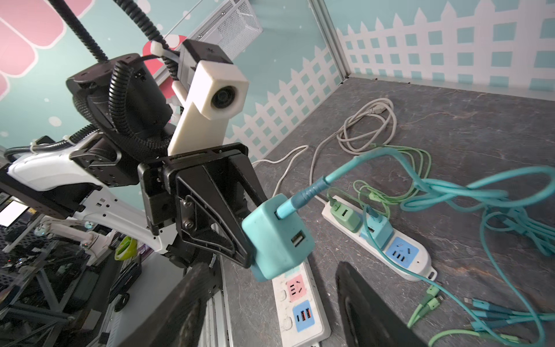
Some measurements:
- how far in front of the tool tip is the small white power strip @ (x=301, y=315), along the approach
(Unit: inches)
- Roughly 4.8 inches.
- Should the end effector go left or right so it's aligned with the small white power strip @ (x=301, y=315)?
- That's right.
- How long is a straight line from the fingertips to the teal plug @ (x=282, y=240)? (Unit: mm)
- About 22 millimeters from the teal plug @ (x=282, y=240).
